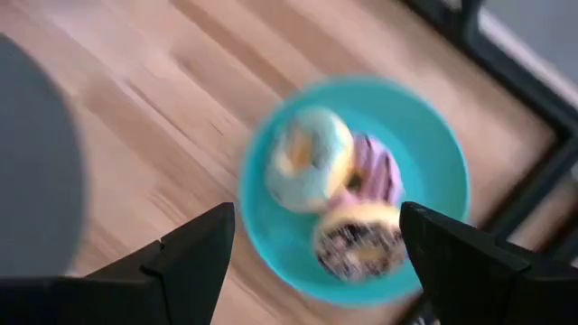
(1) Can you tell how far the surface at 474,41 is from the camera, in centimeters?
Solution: That's 26.3 centimeters.
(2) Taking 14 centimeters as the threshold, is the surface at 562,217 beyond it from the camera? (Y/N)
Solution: Y
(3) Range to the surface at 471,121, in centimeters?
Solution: Estimated at 27.3 centimeters.
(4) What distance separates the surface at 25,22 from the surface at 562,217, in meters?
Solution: Just about 0.547 meters.
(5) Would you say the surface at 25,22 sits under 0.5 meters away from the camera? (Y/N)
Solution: Y
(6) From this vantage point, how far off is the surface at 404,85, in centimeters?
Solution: That's 27.5 centimeters.
